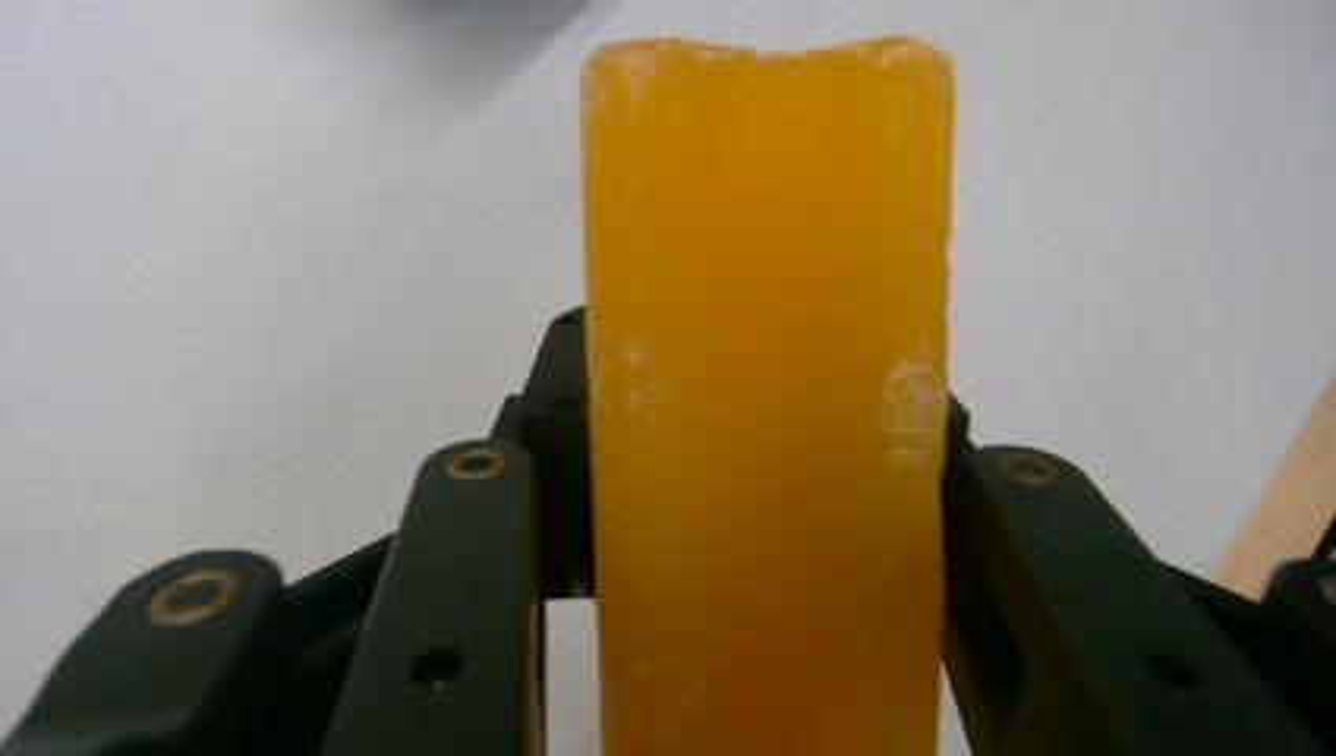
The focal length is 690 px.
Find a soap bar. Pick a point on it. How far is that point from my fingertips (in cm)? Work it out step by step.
Where the fingertips would meet: pixel (698, 348), depth ~ 10.8 cm
Soap bar: pixel (767, 159), depth ~ 6.7 cm
Forward = object depth - fingertip depth = 6.7 - 10.8 = -4.1 cm
Right of the fingertips ~ 0.5 cm
Down from the fingertips ~ -1.7 cm
Distance = sqrt(forward**2 + right**2 + down**2) = sqrt((-4.1)**2 + 0.5**2 + (-1.7)**2) = 4.5 cm
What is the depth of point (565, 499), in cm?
8.7
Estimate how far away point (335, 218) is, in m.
0.205
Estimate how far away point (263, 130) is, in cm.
21.2
